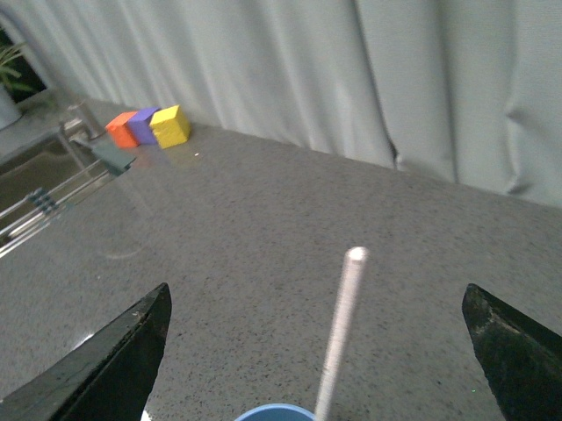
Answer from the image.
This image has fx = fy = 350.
I need to move sideways to line up with the blue cup, and the move is 1.1 centimetres to the left.
From the wrist cam's viewpoint, getting the tool on the blue cup means going down.
The fingertips would come level with the blue cup after a forward move of 3.6 centimetres.
